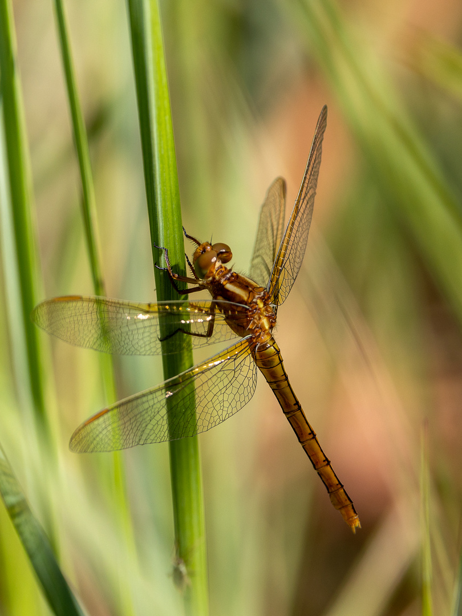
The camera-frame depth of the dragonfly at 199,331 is 62 mm.
